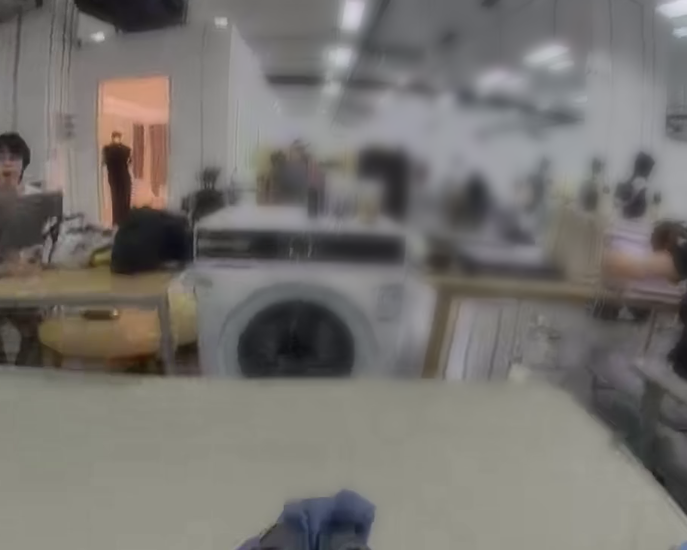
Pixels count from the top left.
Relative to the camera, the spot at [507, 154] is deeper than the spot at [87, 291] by 22 feet.
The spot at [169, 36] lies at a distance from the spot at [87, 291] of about 19 feet.
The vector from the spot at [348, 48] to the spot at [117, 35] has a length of 13 feet.
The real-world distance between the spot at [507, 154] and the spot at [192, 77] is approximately 19 feet.
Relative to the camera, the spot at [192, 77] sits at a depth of 18 feet.
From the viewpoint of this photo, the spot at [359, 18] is 20 feet away.
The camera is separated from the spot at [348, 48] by 24 feet.
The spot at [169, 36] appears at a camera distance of 17 feet.
